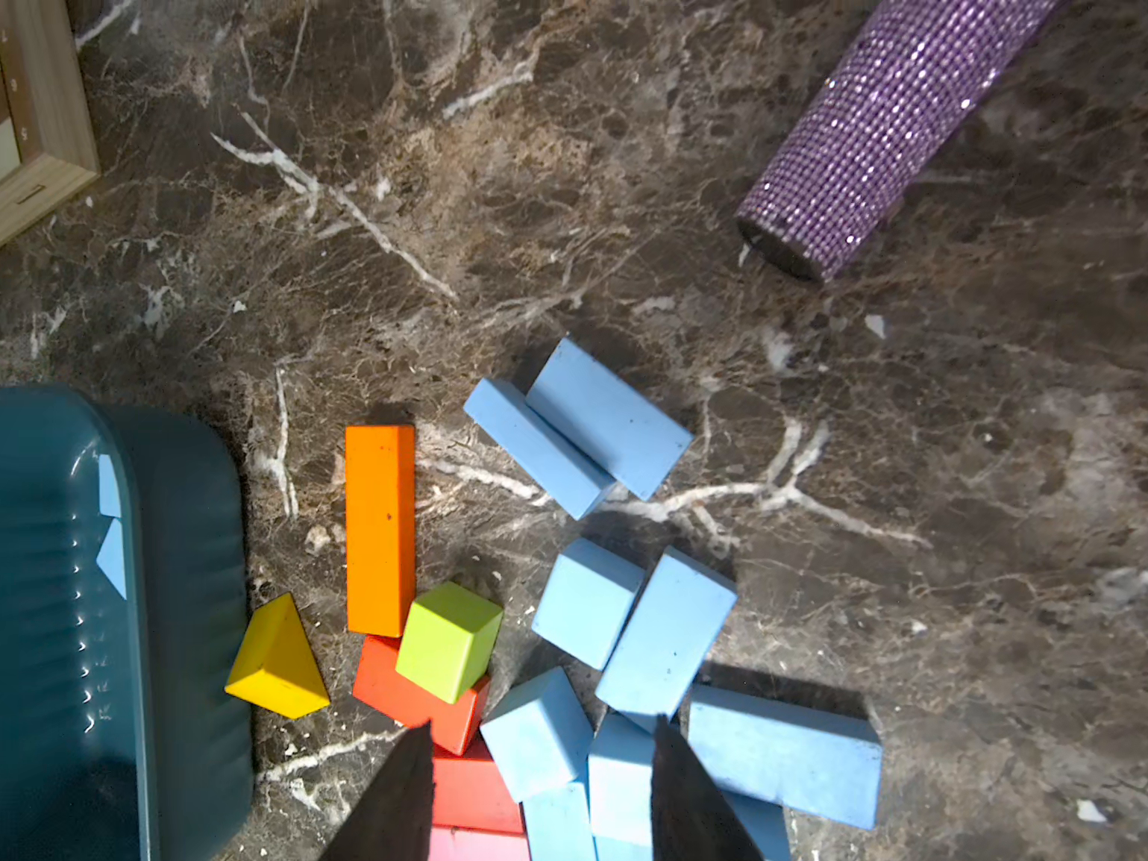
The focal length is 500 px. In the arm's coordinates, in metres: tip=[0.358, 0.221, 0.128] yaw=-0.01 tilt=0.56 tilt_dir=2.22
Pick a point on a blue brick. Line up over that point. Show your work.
Blue brick: pixel (596, 583)
Going straight down, the gripper lands at: (628, 610)
Error right in the picture ~ -0.012 m
Error up in the picture ~ 0.008 m
Picture right, in the arm's axes = (cos(yaw), sin(yaw)) = (cos(-0.01), sin(-0.01)) = (1.000, -0.010)
Picture up, in the arm's axes = (-sin(yaw), cos(yaw)) = (0.010, 1.000)
Move = error right * picture right + error up * picture up = -0.012 * (1.000, -0.010) + 0.008 * (0.010, 1.000) = (-0.012, 0.008) m
New position = tip + move = (0.358, 0.221) + (-0.012, 0.008) = (0.346, 0.229) m
Distance to move = sqrt((-0.012)**2 + 0.008**2) = 0.014 m
Lined up before moving (within 0.02 m)? 0.014 < 0.02, so yes
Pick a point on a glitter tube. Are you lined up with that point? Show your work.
Glitter tube: pixel (929, 54)
Going straight down, the gripper lands at: (628, 610)
Error right in the picture ~ 0.079 m
Error up in the picture ~ 0.151 m
Picture right, in the arm's axes = (cos(yaw), sin(yaw)) = (cos(-0.01), sin(-0.01)) = (1.000, -0.010)
Picture up, in the arm's axes = (-sin(yaw), cos(yaw)) = (0.010, 1.000)
Move = error right * picture right + error up * picture up = 0.079 * (1.000, -0.010) + 0.151 * (0.010, 1.000) = (0.081, 0.150) m
New position = tip + move = (0.358, 0.221) + (0.081, 0.150) = (0.439, 0.371) m
Distance to move = sqrt(0.081**2 + 0.150**2) = 0.170 m
Lined up (within 0.02 m)? 0.170 >= 0.02, so no
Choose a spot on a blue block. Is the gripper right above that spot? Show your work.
Blue block: pixel (591, 405)
Going straight down, the gripper lands at: (628, 610)
Error right in the picture ~ -0.018 m
Error up in the picture ~ 0.068 m
Picture right, in the arm's axes = (cos(yaw), sin(yaw)) = (cos(-0.01), sin(-0.01)) = (1.000, -0.010)
Picture up, in the arm's axes = (-sin(yaw), cos(yaw)) = (0.010, 1.000)
Move = error right * picture right + error up * picture up = -0.018 * (1.000, -0.010) + 0.068 * (0.010, 1.000) = (-0.017, 0.068) m
New position = tip + move = (0.358, 0.221) + (-0.017, 0.068) = (0.341, 0.289) m
Distance to move = sqrt((-0.017)**2 + 0.068**2) = 0.070 m
Lined up (within 0.02 m)? 0.070 >= 0.02, so no
